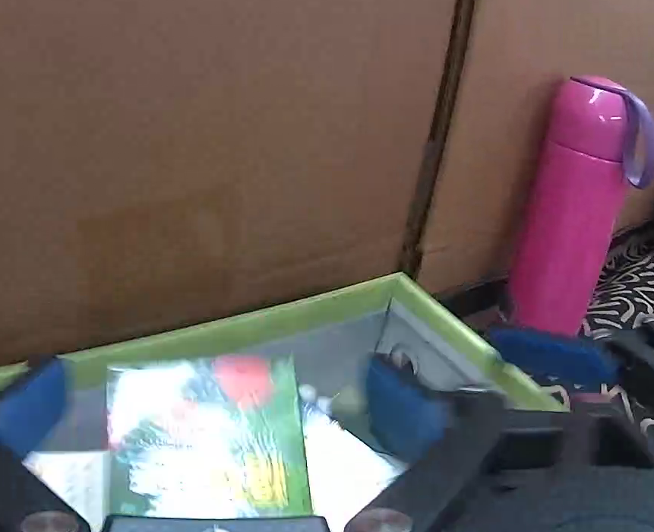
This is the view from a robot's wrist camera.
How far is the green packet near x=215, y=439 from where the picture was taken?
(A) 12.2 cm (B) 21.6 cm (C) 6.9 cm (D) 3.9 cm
(A)
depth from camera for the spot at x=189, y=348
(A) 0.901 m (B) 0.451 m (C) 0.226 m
(C)
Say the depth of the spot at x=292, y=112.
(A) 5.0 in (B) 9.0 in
(B)
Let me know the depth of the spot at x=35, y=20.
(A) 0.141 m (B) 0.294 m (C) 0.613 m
(A)
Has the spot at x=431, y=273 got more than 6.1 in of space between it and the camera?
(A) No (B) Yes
(B)
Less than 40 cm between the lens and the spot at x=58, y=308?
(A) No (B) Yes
(B)
